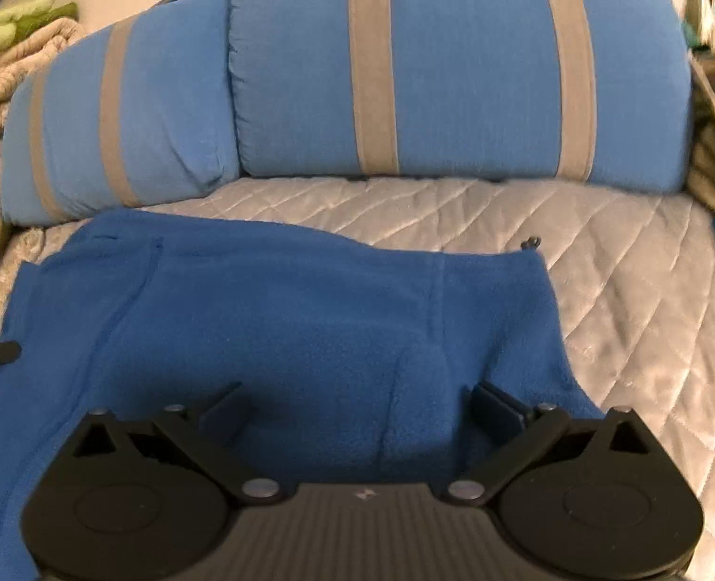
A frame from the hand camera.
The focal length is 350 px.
1. Depth estimate for point [228, 75], please.
A: 0.079 m
B: 0.374 m
C: 0.172 m
D: 0.814 m
B
2. Tell me how far into the scene point [372, 71] sits, measured from the camera.
A: 0.712 m
B: 0.324 m
B
3. How far would I have to move to get from point [198, 194] to point [166, 321] in a straight line?
A: 0.343 m
B: 0.232 m
A
4. How do point [75, 208] and point [342, 105] compare, which is closer to the camera?
A: point [75, 208]
B: point [342, 105]
B
5. What is the distance between the camera and point [166, 321]?
A: 0.248 m
B: 0.150 m
B
6. How much farther from the camera is point [198, 194] than point [499, 472]?
A: 0.375 m
B: 0.790 m
C: 0.178 m
D: 0.085 m
A
